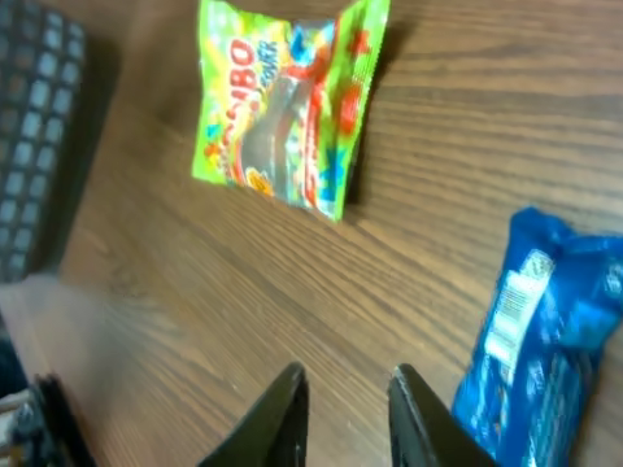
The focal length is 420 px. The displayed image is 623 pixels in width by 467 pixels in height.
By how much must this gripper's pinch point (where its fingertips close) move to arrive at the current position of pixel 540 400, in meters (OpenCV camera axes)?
(0.084, 0.032, 0.066)

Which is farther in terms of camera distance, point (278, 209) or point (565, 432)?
point (278, 209)

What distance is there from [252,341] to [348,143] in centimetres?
16.5

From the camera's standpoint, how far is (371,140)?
0.266 metres

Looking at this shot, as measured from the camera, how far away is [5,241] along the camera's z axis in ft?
1.779

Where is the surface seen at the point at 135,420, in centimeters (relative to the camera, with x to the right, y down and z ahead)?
(-17.0, 18.3, 42.4)

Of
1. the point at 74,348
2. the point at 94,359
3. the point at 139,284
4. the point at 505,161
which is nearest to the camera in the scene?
the point at 505,161

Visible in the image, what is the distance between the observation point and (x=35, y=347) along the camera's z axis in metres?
0.631

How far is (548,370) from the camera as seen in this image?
16.2 cm

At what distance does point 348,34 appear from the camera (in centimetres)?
24.0

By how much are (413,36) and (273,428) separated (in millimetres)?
250

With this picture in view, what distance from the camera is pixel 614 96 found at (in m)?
0.176

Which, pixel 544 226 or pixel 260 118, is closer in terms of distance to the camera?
pixel 544 226

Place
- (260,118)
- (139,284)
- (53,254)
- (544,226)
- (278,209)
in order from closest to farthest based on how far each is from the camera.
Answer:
1. (544,226)
2. (260,118)
3. (278,209)
4. (139,284)
5. (53,254)

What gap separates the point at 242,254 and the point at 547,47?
249 millimetres

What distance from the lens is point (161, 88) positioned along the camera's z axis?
0.464 m

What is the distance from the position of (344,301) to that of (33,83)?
0.438 meters

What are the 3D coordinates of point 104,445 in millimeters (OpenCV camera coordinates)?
(-217, 224, 461)

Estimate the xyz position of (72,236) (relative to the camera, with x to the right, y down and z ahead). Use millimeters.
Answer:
(-316, 4, 585)

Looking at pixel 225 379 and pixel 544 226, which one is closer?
pixel 544 226

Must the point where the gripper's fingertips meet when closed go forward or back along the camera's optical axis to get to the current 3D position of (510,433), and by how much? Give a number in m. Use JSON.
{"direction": "forward", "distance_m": 0.071}

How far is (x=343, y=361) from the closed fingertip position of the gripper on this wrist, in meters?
0.175

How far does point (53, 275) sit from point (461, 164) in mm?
594

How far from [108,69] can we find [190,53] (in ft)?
0.590

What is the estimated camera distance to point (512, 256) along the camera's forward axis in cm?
18.2

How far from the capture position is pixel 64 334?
568 mm

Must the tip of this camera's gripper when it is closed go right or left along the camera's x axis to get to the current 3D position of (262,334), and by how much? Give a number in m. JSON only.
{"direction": "left", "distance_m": 0.043}
